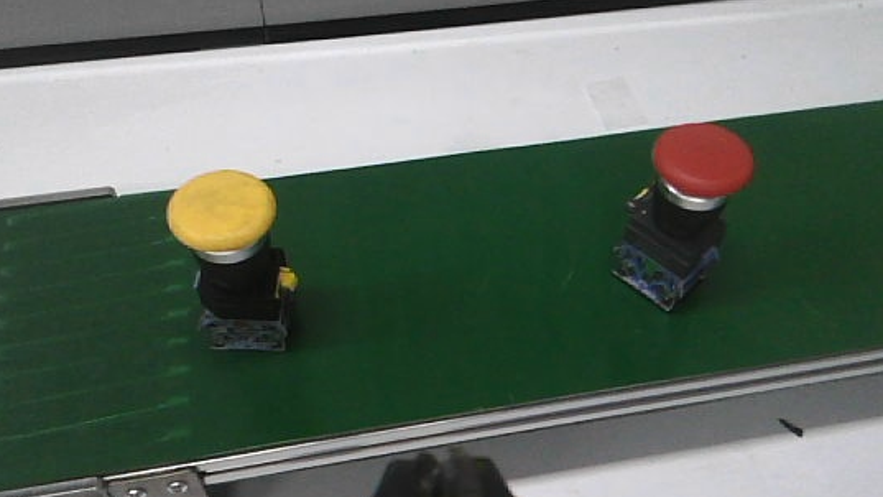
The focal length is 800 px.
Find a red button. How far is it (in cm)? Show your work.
Position in the image: (706, 162)
Edge pixels: (653, 160), (753, 160)
Apparent span = 753 − 653 = 100 px
Actual span ≈ 3.8 cm
Distance from the camera = focal length × actual span ÷ apparent span = 800 × 3.8 ÷ 100 = 30.4 cm
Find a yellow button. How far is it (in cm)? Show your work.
Position in the image: (224, 211)
Edge pixels: (168, 210), (275, 210)
Apparent span = 275 − 168 = 107 px
Actual span ≈ 3.7 cm
Distance from the camera = focal length × actual span ÷ apparent span = 800 × 3.7 ÷ 107 = 27.7 cm
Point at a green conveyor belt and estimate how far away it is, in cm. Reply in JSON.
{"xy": [461, 293], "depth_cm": 36.2}
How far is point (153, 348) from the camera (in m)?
0.342
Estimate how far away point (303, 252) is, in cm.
37.5
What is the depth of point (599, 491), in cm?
38.5
